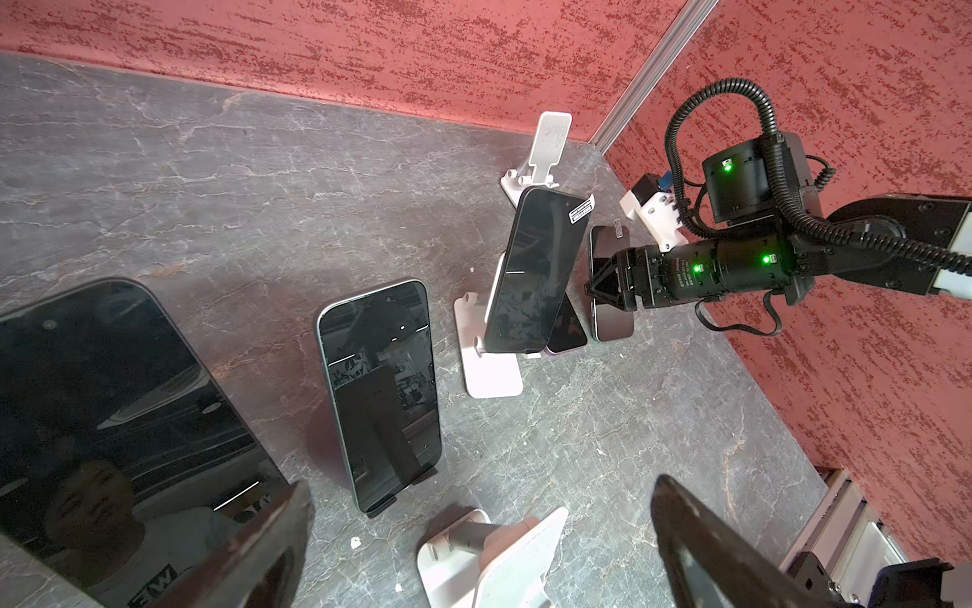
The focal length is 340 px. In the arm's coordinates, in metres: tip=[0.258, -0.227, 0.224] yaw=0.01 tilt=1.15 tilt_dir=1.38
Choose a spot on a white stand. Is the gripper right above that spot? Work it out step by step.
White stand: at (460, 581)
Where the gripper would land: (365, 541)
Gap right in the image ≈ 0.076 m
Gap up in the image ≈ -0.023 m
Image right, in the arm's axes = (cos(yaw), sin(yaw)) = (cos(0.01), sin(0.01)) = (1.000, 0.010)
Image up, in the arm's axes = (-sin(yaw), cos(yaw)) = (-0.010, 1.000)
Move = gap right × image right + gap up × image up = 0.076 × (1.000, 0.010) + (-0.023) × (-0.010, 1.000) = (0.076, -0.022) m
New position = tip + move = (0.258, -0.227) + (0.076, -0.022) = (0.334, -0.249) m
Distance to move = √(0.076² + (-0.022)²) = 0.079 m
Lined up (within 0.02 m)? 0.079 ≥ 0.02, so no
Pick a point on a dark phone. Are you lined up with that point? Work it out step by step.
Dark phone: at (612, 324)
Where the gripper would land: (365, 541)
Gap right in the image ≈ 0.275 m
Gap up in the image ≈ 0.233 m
Image right, in the arm's axes = (cos(yaw), sin(yaw)) = (cos(0.01), sin(0.01)) = (1.000, 0.010)
Image up, in the arm's axes = (-sin(yaw), cos(yaw)) = (-0.010, 1.000)
Move = gap right × image right + gap up × image up = 0.275 × (1.000, 0.010) + 0.233 × (-0.010, 1.000) = (0.273, 0.236) m
New position = tip + move = (0.258, -0.227) + (0.273, 0.236) = (0.531, 0.009) m
Distance to move = √(0.273² + 0.236²) = 0.361 m
Lined up (within 0.02 m)? 0.361 ≥ 0.02, so no
